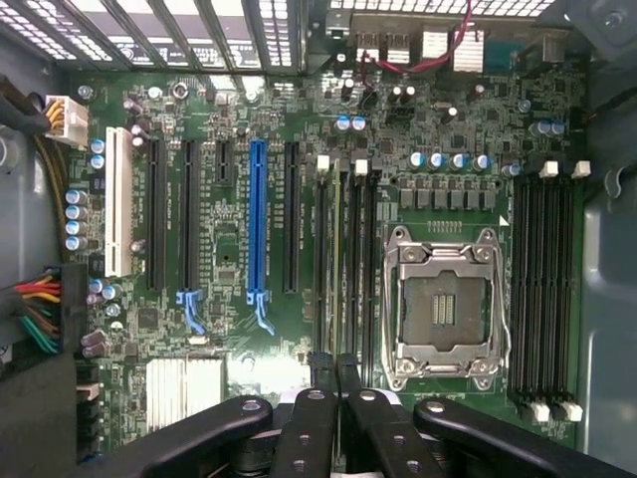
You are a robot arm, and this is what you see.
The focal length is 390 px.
What's the depth to the ram at [336, 269]? No need to be exact.
about 24 cm

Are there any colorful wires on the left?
Yes, there are.

Report the depth value at the spot at [46, 218]. No need to be exact.
about 23 cm

Tell me how far into the scene the empty socket at [445, 304] sits, measured from the camera. No need to be exact.
about 24 cm

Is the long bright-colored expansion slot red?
No, the long bright-colored expansion slot is blue.

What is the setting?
It is the inside of an open computer case with a green motherboard.

